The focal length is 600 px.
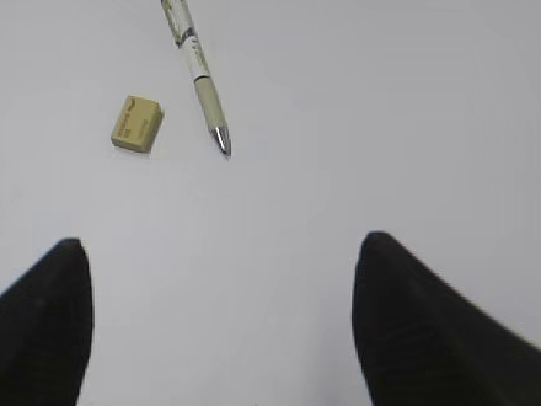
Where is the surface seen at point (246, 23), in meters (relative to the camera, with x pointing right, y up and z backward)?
(-0.016, 0.123, -0.406)

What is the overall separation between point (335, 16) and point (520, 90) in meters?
0.128

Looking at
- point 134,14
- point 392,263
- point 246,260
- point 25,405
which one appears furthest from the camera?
point 134,14

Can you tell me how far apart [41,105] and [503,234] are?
0.291 m

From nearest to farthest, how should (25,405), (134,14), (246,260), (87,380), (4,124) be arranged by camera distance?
(25,405) → (87,380) → (246,260) → (4,124) → (134,14)

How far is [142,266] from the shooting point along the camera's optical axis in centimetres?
34.1

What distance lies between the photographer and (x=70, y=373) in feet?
0.349

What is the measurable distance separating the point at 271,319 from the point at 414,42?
20.8 centimetres

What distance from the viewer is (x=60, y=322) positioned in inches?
3.91

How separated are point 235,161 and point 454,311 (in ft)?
0.924

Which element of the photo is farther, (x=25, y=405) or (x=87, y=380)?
(x=87, y=380)

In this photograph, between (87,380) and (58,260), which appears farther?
(87,380)

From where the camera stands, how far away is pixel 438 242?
35.3 cm

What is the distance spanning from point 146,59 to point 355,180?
159mm

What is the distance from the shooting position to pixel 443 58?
0.400 metres

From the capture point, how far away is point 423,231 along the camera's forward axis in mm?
355

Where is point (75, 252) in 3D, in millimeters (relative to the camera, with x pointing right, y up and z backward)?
(-35, -9, -108)

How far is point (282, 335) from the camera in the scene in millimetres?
330

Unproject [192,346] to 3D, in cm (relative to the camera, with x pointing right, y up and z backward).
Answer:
(-4.2, -7.6, -32.6)

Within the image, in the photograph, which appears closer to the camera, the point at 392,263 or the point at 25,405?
the point at 25,405

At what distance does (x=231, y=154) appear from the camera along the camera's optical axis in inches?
14.52

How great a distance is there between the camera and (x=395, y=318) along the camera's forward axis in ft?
0.333
